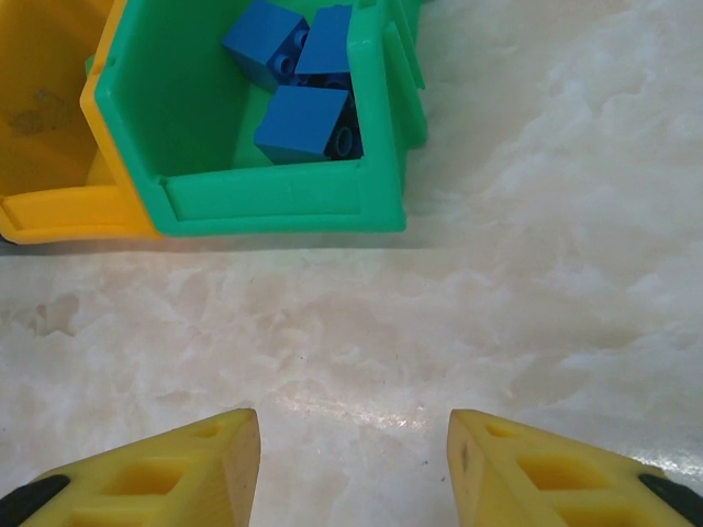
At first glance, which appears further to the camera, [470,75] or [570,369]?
[470,75]

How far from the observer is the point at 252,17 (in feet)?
0.736

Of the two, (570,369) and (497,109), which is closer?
(570,369)

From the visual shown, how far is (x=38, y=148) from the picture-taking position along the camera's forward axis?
259 mm

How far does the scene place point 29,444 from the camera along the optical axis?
240 mm

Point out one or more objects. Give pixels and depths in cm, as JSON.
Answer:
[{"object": "green bin", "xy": [269, 202], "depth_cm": 17.7}]

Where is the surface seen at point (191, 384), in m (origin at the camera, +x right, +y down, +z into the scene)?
(-0.078, 0.057, 0.211)

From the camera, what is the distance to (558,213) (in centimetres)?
17.0

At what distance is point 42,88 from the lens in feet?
0.857

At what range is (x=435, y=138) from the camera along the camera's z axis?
201 mm

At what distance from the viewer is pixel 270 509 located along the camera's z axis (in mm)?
177

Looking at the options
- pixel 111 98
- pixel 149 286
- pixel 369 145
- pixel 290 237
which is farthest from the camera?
pixel 149 286

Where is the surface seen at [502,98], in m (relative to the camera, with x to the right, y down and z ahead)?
(0.068, -0.077, 0.195)

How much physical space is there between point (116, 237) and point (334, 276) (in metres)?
0.117

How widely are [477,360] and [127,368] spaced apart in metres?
0.181

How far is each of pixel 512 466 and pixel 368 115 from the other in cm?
11.2

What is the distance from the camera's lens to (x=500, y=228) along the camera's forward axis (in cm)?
17.7

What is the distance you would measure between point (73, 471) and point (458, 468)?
6.8 cm
